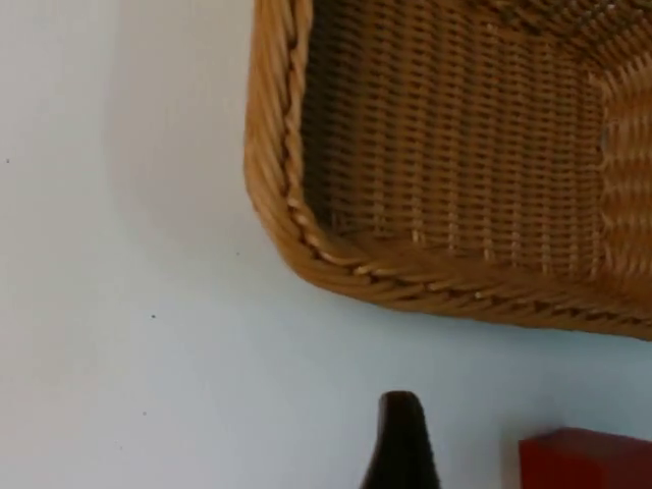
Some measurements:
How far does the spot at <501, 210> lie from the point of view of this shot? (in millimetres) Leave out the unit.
334
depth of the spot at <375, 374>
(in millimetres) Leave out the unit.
290
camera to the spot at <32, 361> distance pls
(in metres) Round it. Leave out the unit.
0.20
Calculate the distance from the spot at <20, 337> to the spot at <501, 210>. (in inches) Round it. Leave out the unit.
9
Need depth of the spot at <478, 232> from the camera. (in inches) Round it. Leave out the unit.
13
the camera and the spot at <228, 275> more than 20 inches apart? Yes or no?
No
